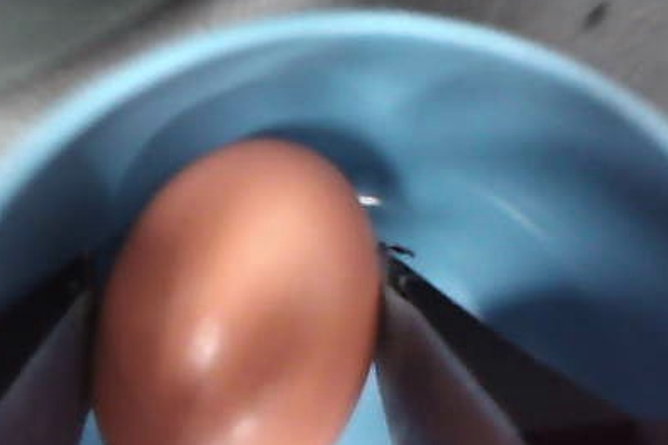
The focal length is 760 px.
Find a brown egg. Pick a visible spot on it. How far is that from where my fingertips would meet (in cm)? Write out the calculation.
Where the fingertips would meet: at (235, 273), depth ≈ 13.4 cm
Brown egg: at (235, 335), depth ≈ 10.2 cm
Ahead = object depth - fingertip depth = 10.2 - 13.4 = -3.2 cm
Right of the fingertips ≈ 0.0 cm
Down from the fingertips ≈ 0.2 cm
Distance = sqrt(ahead^2 + right^2 + down^2) = sqrt((-3.2)^2 + 0.0^2 + 0.2^2) = 3.2 cm
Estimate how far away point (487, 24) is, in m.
0.152
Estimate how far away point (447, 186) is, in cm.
13.1
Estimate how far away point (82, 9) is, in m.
0.145
